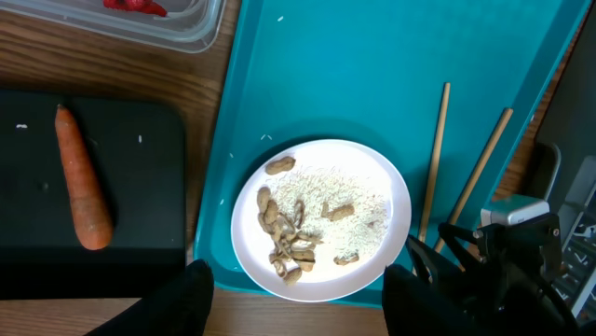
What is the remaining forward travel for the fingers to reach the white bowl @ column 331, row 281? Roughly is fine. About 19 centimetres along the axis.
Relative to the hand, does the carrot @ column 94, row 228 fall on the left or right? Left, no doubt.
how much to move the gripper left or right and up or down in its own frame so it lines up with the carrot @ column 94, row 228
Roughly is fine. Move 18 centimetres to the left and 9 centimetres down.
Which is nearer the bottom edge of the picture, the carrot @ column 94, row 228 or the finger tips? The finger tips are nearer the bottom of the picture than the carrot @ column 94, row 228.
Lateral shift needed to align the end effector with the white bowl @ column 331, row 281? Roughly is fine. About 4 centimetres to the right, I think.
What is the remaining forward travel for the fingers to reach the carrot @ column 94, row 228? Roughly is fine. Close to 15 centimetres.
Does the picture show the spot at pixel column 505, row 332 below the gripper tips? Yes.
